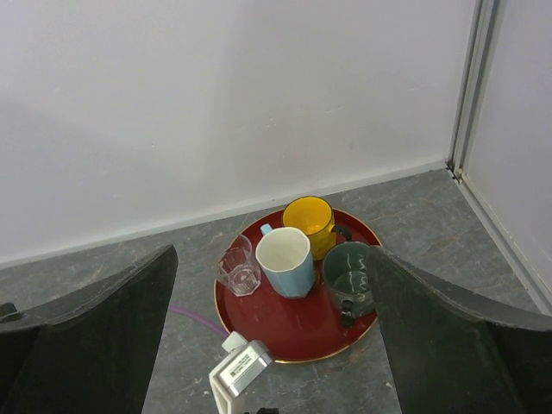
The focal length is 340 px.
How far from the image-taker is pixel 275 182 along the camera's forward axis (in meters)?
0.728

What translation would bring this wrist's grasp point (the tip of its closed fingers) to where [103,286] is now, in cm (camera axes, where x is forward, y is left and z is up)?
(-5.1, 4.8, -0.2)

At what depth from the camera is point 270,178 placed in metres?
0.719

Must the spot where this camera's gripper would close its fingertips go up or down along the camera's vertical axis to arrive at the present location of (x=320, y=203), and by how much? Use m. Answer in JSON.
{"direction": "up", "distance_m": 0.029}

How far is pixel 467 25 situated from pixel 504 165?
0.233 metres

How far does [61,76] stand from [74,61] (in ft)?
0.121

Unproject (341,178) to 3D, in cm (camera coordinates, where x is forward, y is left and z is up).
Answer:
(73.6, -14.7, 6.2)

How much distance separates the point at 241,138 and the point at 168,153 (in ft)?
0.477

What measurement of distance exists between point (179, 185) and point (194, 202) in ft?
0.184

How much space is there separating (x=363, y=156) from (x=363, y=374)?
41.3 centimetres

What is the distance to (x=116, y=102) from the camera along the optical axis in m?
0.576

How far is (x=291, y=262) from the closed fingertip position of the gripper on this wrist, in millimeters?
354

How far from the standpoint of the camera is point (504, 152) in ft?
1.783

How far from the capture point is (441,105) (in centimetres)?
62.9

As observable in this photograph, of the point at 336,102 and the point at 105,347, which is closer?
the point at 105,347

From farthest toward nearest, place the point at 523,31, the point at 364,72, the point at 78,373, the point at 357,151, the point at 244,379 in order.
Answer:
1. the point at 357,151
2. the point at 364,72
3. the point at 523,31
4. the point at 244,379
5. the point at 78,373

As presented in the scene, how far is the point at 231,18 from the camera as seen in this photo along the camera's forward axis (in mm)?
500

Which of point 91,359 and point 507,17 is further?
point 507,17

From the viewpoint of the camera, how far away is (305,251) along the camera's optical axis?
496 millimetres

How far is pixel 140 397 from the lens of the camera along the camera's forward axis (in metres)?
0.110

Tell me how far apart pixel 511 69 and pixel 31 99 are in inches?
29.97

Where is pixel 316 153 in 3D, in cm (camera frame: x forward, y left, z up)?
(68.5, -8.6, 10.9)

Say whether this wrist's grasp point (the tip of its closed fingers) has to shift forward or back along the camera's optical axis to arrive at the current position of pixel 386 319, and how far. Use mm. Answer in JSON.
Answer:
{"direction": "back", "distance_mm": 26}

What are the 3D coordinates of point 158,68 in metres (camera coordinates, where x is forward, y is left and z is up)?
(0.543, 0.189, 0.226)

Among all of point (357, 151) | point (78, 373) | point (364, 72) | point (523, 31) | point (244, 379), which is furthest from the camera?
point (357, 151)

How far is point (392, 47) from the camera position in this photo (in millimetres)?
549

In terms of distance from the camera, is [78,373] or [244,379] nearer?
[78,373]
